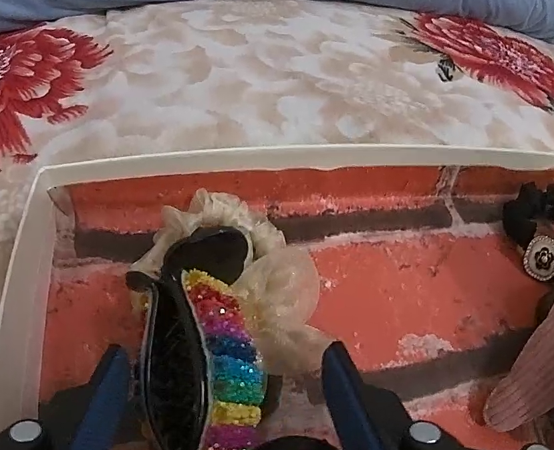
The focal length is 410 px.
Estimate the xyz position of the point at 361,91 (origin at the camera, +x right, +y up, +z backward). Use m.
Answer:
(0.064, 0.098, -0.293)

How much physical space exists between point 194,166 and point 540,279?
186mm

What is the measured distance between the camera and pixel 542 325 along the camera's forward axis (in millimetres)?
144

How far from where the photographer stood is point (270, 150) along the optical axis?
0.606 ft

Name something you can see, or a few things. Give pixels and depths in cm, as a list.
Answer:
- floral bedspread [224, 78]: 28.9 cm

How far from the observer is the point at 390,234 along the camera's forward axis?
0.198 metres

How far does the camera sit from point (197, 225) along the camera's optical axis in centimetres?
15.1

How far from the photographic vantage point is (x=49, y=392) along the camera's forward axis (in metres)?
0.126

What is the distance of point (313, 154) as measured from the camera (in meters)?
0.189

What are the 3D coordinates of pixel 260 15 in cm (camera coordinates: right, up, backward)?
(-1.2, 21.9, -39.2)

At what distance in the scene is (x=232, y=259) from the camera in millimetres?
127

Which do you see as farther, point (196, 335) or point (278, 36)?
point (278, 36)

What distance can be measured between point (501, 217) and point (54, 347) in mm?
238

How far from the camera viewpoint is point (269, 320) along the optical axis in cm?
13.9

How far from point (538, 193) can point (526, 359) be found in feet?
0.386

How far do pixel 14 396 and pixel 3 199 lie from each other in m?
0.127

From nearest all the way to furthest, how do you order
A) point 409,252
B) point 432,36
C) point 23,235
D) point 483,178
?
point 23,235 < point 409,252 < point 483,178 < point 432,36
